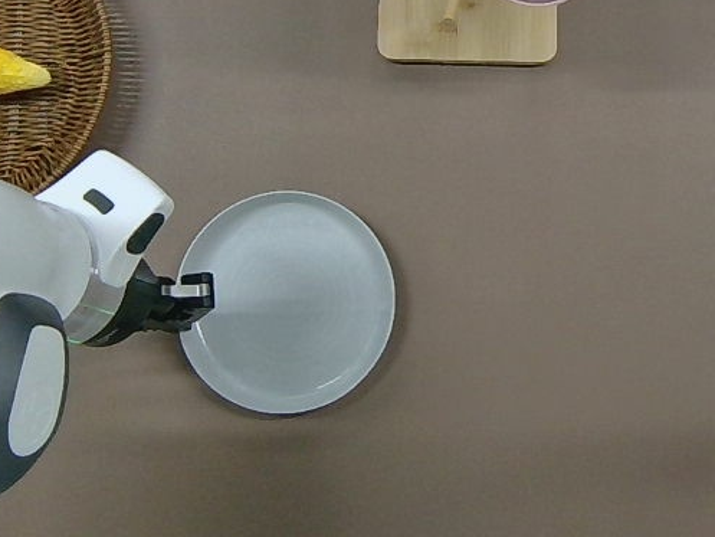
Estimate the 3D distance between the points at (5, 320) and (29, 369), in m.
0.029
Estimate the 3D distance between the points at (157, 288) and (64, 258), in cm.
12.7
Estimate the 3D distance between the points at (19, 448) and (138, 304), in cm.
17.0
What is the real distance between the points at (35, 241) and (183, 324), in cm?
27.3
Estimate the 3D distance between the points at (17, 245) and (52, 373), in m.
0.074
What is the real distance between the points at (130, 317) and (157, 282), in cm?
3.6
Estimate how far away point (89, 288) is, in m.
0.617
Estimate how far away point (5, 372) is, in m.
0.517
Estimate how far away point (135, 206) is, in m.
0.647
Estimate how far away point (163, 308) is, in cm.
74.1
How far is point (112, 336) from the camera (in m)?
0.689
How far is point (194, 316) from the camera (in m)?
0.776
